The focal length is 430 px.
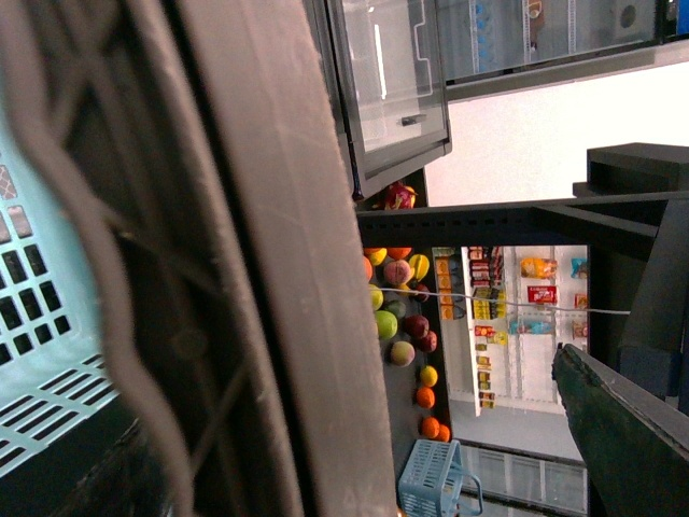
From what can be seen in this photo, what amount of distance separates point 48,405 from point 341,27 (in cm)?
76.3

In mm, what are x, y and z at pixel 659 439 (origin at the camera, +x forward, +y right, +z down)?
(68, 50, 28)

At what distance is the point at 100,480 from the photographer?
72mm

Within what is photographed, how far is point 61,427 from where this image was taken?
25.9 cm

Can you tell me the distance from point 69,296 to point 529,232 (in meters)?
0.592

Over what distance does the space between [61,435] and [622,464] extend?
26.1 centimetres

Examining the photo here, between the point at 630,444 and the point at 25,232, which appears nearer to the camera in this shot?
the point at 630,444

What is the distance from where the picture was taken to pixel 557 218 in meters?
0.593

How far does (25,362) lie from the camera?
29.0cm

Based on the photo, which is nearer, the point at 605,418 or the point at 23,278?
the point at 605,418

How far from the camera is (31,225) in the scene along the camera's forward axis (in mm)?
296

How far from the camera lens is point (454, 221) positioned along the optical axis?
2.243 ft

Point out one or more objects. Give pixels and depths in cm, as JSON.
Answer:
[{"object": "teal basket", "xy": [44, 324], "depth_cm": 30.3}]

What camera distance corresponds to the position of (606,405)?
0.080 meters

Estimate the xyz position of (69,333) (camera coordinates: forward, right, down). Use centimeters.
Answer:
(31.5, -20.4, 5.1)

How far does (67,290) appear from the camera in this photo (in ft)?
1.038

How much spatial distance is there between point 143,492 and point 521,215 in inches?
25.43

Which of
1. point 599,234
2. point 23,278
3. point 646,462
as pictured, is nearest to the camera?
point 646,462
